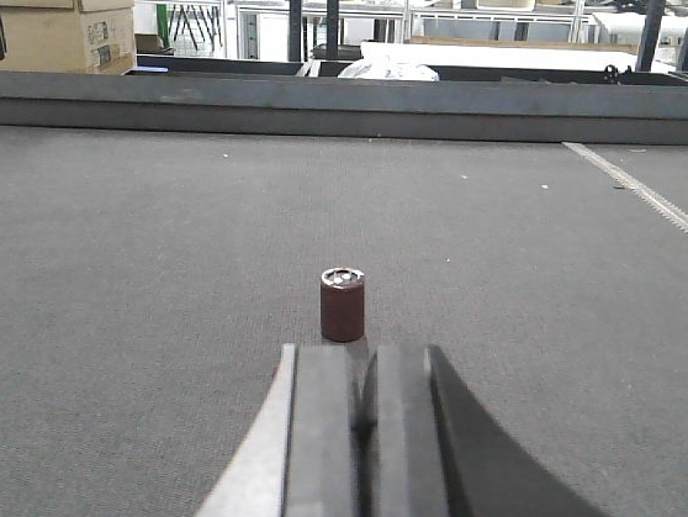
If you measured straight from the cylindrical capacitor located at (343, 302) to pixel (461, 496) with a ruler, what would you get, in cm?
33.0 cm
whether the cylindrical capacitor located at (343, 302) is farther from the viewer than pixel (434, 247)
No
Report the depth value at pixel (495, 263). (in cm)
52.8 cm
